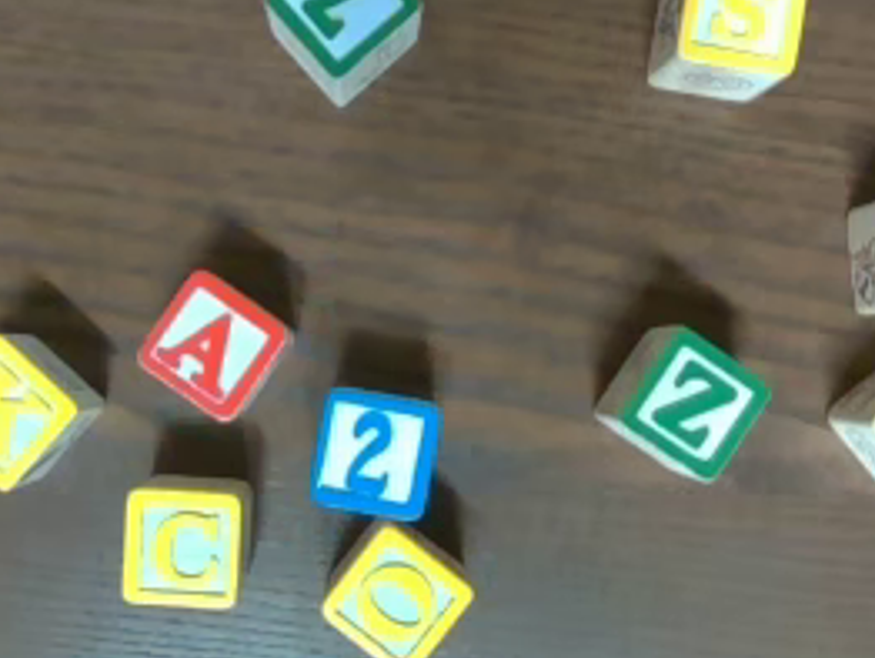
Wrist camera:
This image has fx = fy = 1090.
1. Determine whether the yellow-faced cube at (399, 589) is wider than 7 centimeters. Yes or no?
No
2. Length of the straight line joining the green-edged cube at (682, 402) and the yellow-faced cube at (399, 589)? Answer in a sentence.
Between the green-edged cube at (682, 402) and the yellow-faced cube at (399, 589), the distance is 8.7 centimeters.
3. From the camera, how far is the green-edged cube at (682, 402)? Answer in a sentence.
The estimated depth of the green-edged cube at (682, 402) from the camera is 27.6 centimeters.
